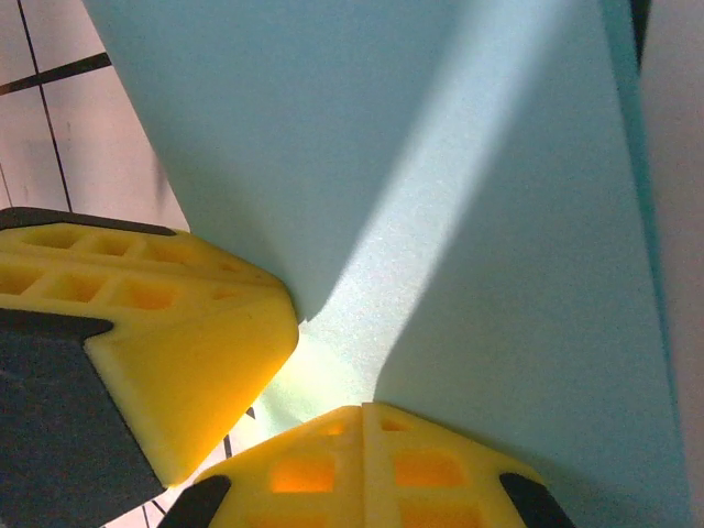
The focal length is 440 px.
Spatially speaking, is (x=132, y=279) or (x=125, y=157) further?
(x=125, y=157)

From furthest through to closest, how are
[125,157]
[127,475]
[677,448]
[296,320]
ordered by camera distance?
[125,157] → [296,320] → [127,475] → [677,448]

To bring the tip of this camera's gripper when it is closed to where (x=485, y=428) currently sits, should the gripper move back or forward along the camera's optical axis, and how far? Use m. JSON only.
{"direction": "back", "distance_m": 0.019}

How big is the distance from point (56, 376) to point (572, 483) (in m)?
0.082

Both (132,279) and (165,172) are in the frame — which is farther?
(165,172)

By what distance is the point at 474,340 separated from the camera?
0.071 metres

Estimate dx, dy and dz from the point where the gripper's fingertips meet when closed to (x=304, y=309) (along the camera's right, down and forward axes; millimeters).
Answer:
(-13, -25, 4)

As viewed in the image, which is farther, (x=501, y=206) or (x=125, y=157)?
(x=125, y=157)

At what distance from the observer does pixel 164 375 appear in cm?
7.3

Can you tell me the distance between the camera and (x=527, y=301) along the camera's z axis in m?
0.063

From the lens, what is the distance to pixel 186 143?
104mm

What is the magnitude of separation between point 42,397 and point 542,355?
0.078 meters

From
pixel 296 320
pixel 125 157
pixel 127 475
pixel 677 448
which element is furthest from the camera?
pixel 125 157

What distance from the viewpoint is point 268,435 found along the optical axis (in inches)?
4.94

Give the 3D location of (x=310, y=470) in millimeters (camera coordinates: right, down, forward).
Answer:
(-7, 33, 72)

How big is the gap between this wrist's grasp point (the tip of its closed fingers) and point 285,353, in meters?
0.023

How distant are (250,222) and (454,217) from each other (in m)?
0.051

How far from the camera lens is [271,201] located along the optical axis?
9.2cm

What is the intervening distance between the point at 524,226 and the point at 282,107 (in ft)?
0.160

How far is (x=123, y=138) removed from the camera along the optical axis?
13.4 cm

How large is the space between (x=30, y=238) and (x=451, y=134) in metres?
0.090

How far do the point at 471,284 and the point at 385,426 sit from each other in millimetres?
33

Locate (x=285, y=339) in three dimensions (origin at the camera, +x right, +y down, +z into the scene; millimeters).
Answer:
(-14, 15, 94)

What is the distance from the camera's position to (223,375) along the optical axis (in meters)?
0.083

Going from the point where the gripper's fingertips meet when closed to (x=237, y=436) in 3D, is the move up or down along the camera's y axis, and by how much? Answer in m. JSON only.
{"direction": "down", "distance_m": 0.021}

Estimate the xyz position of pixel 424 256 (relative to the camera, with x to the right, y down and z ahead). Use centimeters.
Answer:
(1.2, -0.2, 7.2)

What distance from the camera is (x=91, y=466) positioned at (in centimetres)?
7.6
